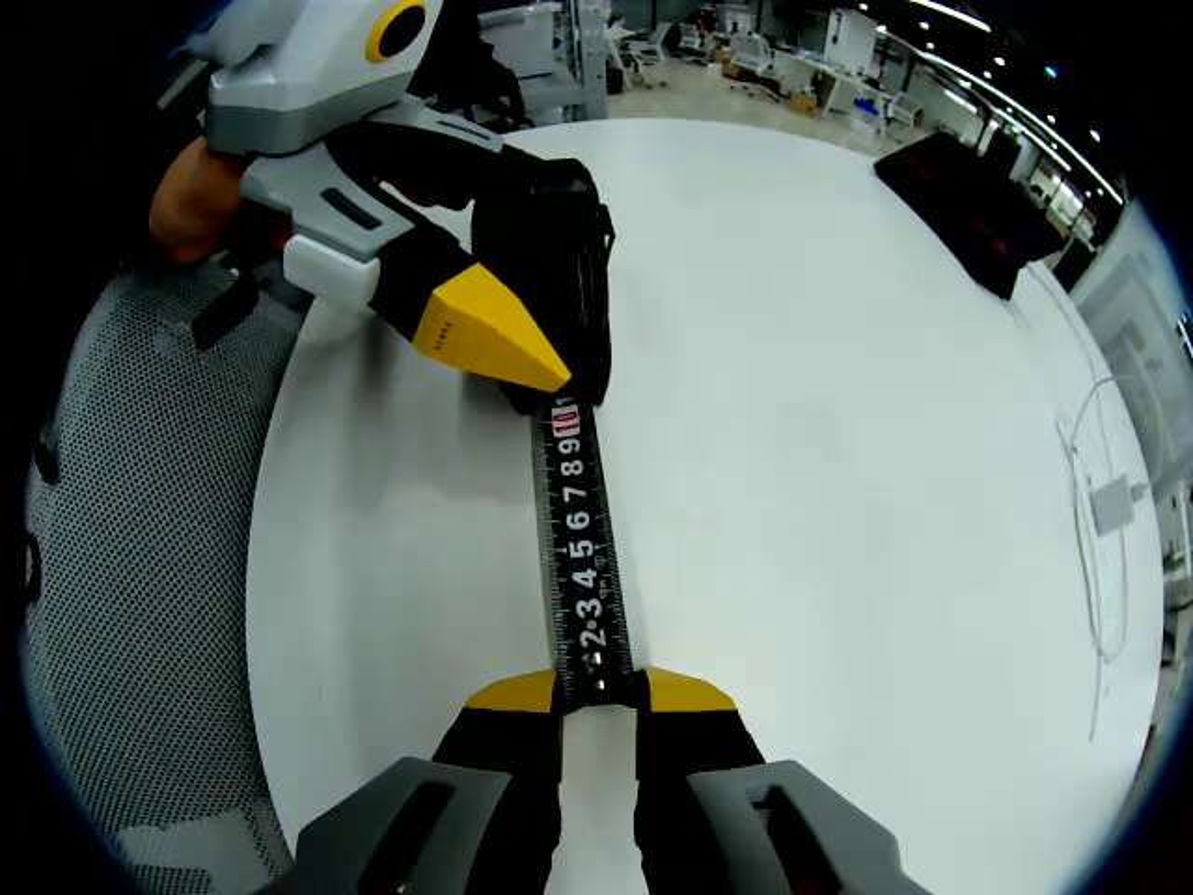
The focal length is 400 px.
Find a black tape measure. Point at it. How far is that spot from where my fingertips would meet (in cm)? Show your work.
Where the fingertips would meet: pixel (612, 652), depth: about 12.5 cm
Black tape measure: pixel (593, 666), depth: about 10.6 cm
Ahead = object depth - fingertip depth = 10.6 - 12.5 = -1.9 cm
Right of the fingertips: about -0.6 cm
Down from the fingertips: about -0.5 cm
Distance = sqrt(ahead^2 + right^2 + down^2) = sqrt((-1.9)^2 + (-0.6)^2 + (-0.5)^2) = 2.1 cm
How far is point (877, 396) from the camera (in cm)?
16.4
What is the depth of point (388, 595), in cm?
13.8
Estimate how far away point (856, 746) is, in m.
0.107
